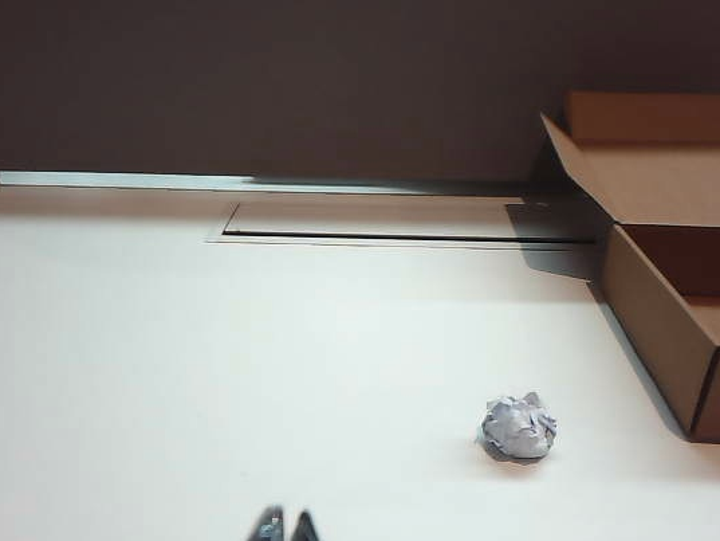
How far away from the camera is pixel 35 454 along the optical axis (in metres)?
0.335

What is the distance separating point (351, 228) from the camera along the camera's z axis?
63.8 centimetres

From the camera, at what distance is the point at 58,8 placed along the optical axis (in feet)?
2.109

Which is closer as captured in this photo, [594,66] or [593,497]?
[593,497]

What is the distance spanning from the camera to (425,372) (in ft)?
1.339

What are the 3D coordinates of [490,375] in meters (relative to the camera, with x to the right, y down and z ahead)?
(0.087, 0.070, 0.405)

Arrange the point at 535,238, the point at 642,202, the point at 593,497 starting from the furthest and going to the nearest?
the point at 535,238
the point at 642,202
the point at 593,497

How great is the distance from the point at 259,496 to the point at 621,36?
1.900ft

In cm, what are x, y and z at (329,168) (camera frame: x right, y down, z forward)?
(-3.6, -12.0, 71.7)

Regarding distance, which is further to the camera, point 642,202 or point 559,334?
point 642,202

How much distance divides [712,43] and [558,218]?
230 millimetres

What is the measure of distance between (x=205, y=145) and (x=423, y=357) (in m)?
0.417

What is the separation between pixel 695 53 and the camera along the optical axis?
644 mm

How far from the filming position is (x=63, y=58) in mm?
667

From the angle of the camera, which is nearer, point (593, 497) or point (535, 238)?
point (593, 497)

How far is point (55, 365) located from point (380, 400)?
0.736 feet

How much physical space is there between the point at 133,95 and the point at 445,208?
37.2 centimetres

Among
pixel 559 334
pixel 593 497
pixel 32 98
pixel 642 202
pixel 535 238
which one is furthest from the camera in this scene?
pixel 32 98

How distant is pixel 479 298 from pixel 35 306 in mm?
359

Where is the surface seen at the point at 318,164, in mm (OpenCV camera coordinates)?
(-49, -124, 715)

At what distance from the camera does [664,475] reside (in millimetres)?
326

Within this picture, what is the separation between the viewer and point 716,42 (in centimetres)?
63.8

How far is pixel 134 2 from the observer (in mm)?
637
